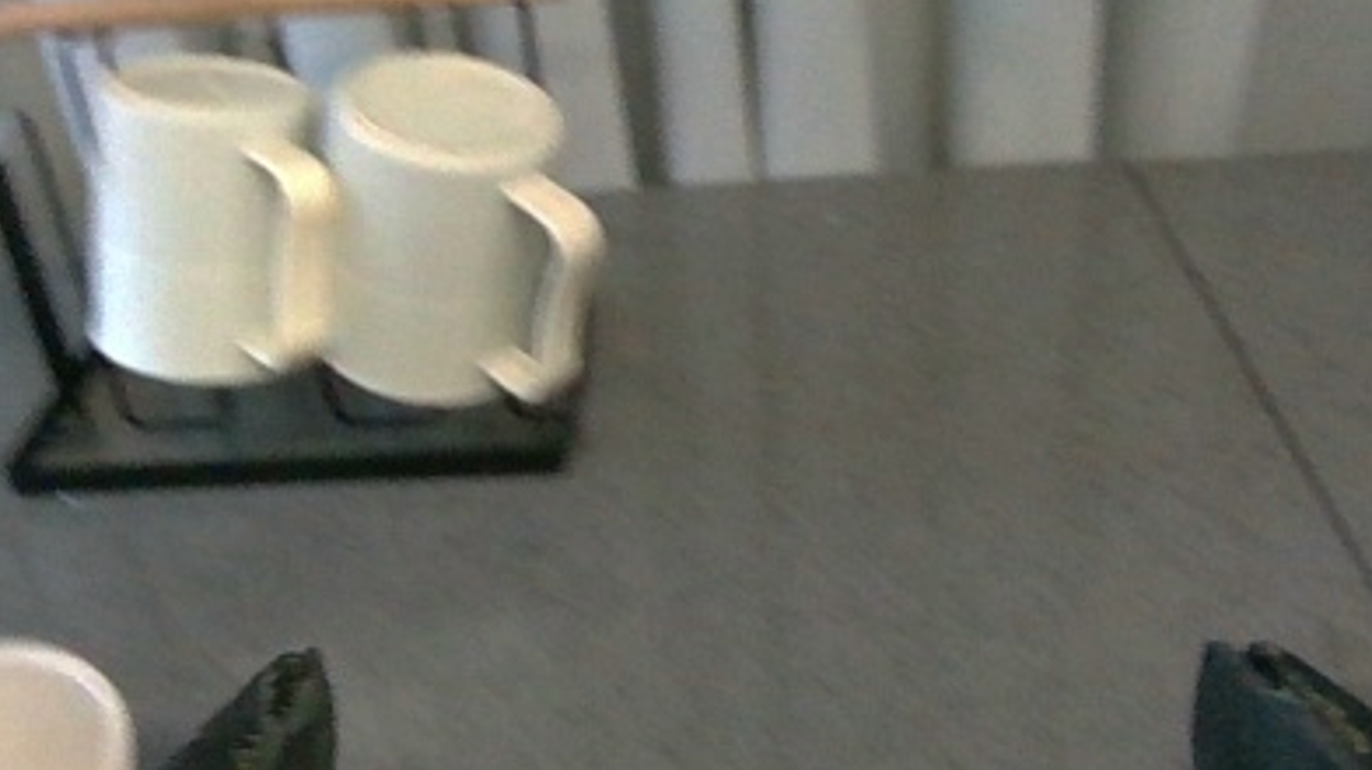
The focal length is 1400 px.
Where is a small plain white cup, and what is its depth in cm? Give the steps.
Position in the image: (208, 201)
Edges: (208, 383), (217, 58)
Size in the image = sqrt((217 - 208)^2 + (383 - 58)^2) = 325 px
Real size ≈ 11.6 cm
Distance from the camera = focal length * real size / size in the image = 1400 * 11.6 / 325 = 50.0 cm
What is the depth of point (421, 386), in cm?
48.3
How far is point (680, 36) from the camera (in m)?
0.703
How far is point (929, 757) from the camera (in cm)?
39.7
